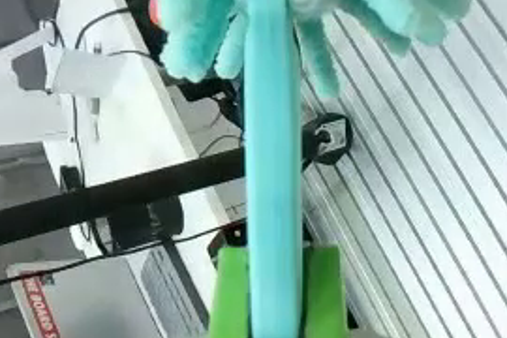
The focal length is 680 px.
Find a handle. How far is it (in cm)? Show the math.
Position in the image: (271, 192)
Opposite edges: (248, 249), (303, 248)
Apparent size = √((303 - 248)² + (249 - 248)²) = 55 px
Actual size ≈ 1.0 cm
Distance = focal length × actual size / apparent size = 680 × 1.0 / 55 = 12.4 cm
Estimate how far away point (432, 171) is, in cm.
59.7
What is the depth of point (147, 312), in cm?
94.1
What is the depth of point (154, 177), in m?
0.49
